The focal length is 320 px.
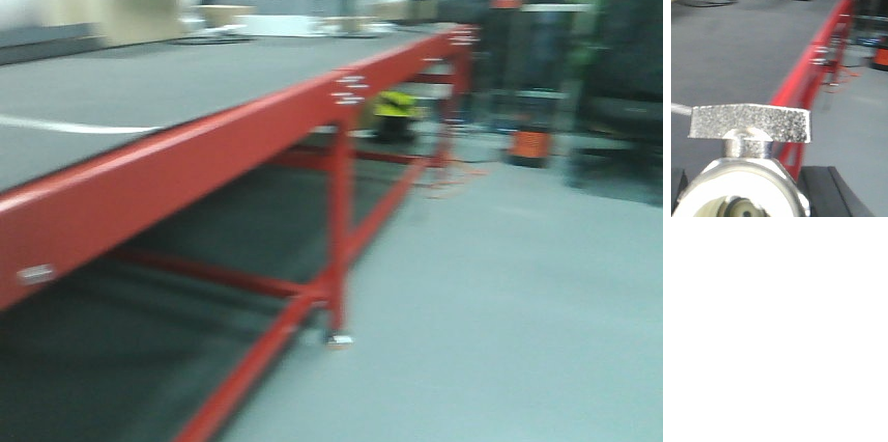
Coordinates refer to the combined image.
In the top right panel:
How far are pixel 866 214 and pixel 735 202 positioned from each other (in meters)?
0.040

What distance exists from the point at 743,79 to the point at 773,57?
22.2 cm

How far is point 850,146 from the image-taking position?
201.1cm

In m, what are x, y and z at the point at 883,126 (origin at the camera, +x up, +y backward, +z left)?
(-0.117, -2.241, -0.675)

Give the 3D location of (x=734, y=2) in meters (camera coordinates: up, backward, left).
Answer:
(0.654, -1.931, 0.276)

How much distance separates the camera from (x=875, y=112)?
94.36 inches

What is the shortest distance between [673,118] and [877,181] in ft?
4.428

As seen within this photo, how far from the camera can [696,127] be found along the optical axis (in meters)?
0.140

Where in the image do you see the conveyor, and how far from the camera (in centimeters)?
(699,52), 112.1 centimeters

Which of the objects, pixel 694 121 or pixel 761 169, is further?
pixel 694 121

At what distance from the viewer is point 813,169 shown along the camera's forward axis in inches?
4.54

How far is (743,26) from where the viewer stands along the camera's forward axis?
4.785 ft

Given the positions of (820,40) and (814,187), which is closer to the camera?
(814,187)

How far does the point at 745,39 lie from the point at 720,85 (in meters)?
0.465

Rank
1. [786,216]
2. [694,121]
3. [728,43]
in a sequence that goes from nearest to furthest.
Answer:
[786,216]
[694,121]
[728,43]

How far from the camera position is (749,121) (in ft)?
0.440

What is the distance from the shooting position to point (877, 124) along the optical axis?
7.417ft

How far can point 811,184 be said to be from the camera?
105 mm

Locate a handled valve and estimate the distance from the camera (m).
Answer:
(739, 150), 0.123 m
